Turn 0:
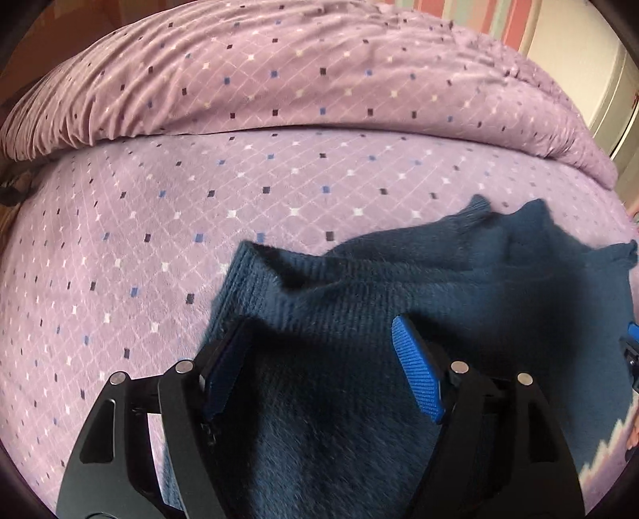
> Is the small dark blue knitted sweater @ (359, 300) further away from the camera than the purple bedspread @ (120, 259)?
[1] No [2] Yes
[1] No
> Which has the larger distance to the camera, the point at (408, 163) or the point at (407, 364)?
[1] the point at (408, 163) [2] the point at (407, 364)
[1] the point at (408, 163)
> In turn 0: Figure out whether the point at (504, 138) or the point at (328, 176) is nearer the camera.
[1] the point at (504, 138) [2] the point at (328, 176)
[2] the point at (328, 176)
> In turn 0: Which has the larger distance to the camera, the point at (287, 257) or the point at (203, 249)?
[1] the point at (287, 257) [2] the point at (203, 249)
[2] the point at (203, 249)
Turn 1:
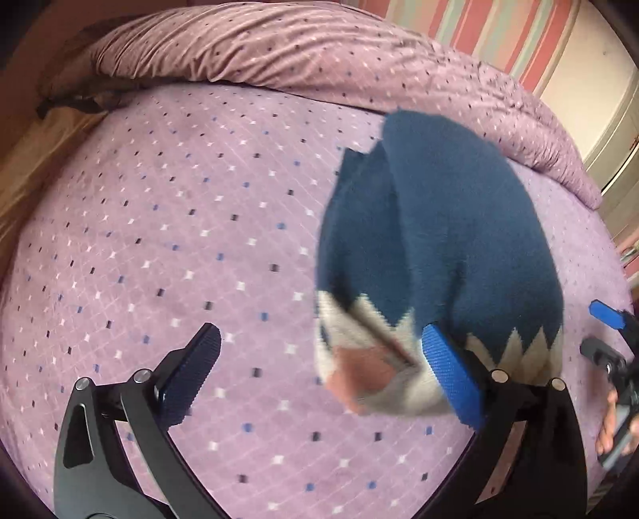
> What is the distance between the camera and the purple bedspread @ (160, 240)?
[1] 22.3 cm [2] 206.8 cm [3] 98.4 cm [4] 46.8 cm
[1] 22.3 cm
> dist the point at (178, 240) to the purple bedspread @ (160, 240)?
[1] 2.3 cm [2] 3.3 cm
[1] 2.3 cm
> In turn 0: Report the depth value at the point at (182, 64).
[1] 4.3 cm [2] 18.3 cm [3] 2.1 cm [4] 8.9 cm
[2] 18.3 cm
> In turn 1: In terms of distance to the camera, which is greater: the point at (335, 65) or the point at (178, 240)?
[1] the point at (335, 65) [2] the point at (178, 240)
[1] the point at (335, 65)
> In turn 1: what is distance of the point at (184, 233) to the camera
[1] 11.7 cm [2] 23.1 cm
[2] 23.1 cm
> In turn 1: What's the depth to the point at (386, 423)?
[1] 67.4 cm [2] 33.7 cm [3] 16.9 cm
[3] 16.9 cm
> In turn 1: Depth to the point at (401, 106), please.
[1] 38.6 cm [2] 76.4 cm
[1] 38.6 cm
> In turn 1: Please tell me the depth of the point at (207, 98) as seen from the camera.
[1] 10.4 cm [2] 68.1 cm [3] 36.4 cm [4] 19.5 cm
[3] 36.4 cm
